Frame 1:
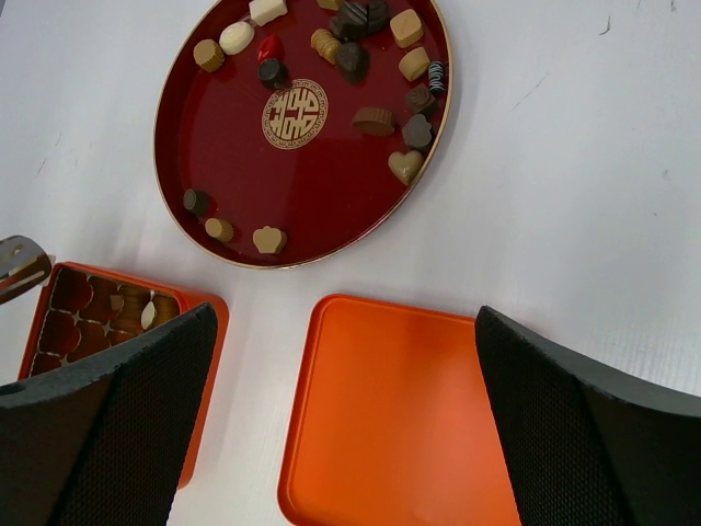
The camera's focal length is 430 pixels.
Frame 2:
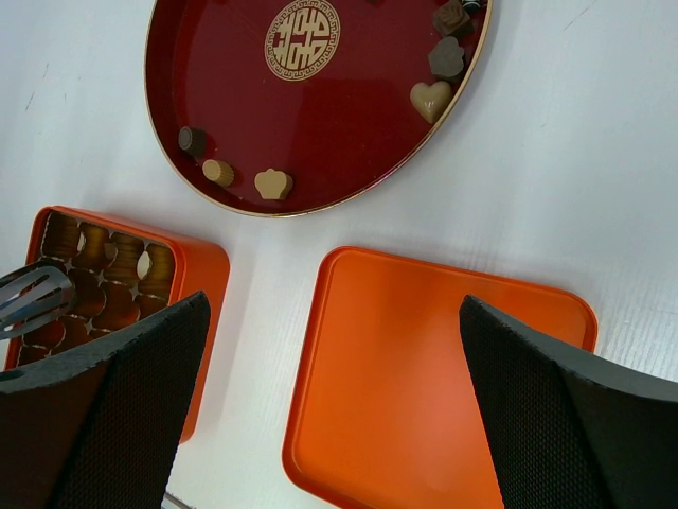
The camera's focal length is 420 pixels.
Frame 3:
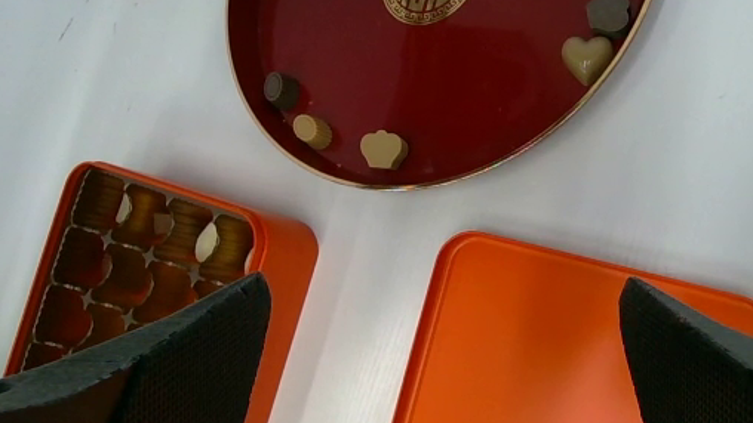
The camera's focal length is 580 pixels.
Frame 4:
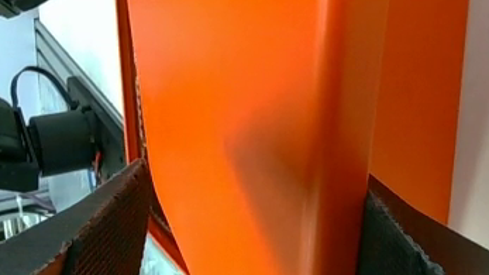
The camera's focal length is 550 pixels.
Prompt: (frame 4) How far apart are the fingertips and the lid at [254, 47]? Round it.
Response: Approx. 0.04 m

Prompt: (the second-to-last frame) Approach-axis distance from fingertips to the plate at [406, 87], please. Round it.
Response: Approx. 0.23 m

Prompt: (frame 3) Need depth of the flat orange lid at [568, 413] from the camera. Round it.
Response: Approx. 0.31 m

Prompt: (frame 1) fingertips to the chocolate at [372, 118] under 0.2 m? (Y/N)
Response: N

